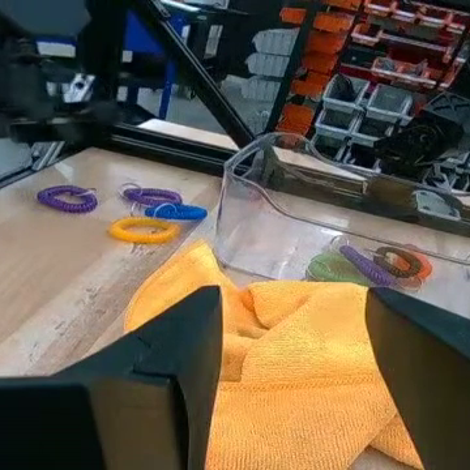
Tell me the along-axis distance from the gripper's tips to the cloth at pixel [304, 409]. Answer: 9.7 centimetres along the approach axis.
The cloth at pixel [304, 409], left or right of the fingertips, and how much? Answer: Approximately 2.3 centimetres to the right.
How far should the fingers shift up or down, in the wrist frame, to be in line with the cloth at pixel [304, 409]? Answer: Nudge it 12.4 centimetres down.
